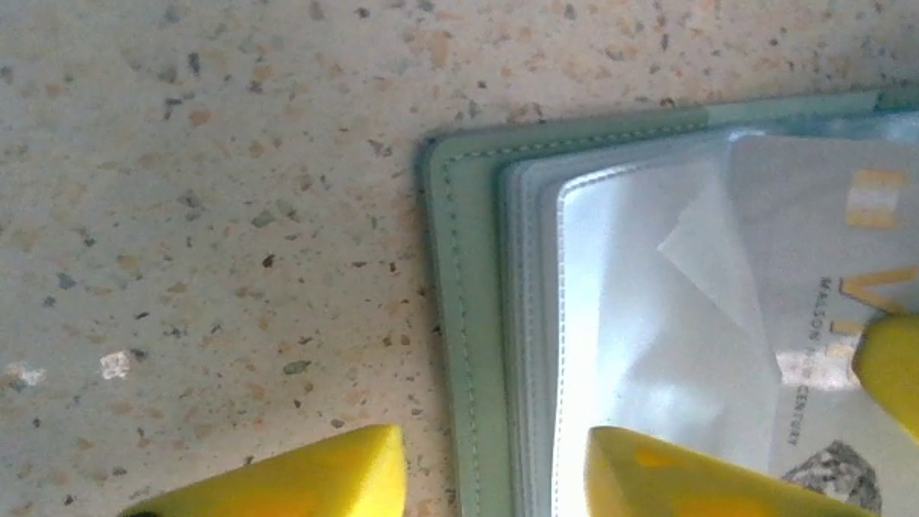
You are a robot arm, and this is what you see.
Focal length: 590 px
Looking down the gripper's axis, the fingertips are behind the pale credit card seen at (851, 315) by 3.2 cm.
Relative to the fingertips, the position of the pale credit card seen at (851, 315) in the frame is higher.
